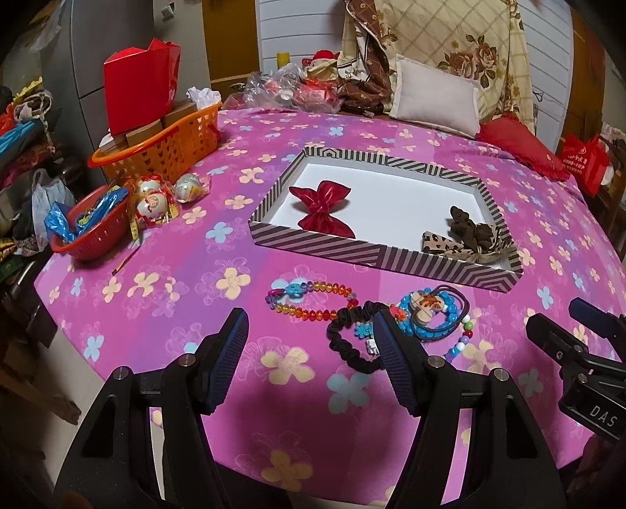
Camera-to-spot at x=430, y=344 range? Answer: 0.194 m
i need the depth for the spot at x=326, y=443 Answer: 0.143 m
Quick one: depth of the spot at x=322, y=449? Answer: 0.140 m
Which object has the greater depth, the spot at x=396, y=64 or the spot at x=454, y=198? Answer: the spot at x=396, y=64
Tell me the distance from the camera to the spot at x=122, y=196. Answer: 0.266 m
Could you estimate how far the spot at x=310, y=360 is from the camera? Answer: 0.193 m
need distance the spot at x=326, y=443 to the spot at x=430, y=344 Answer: 0.127 m
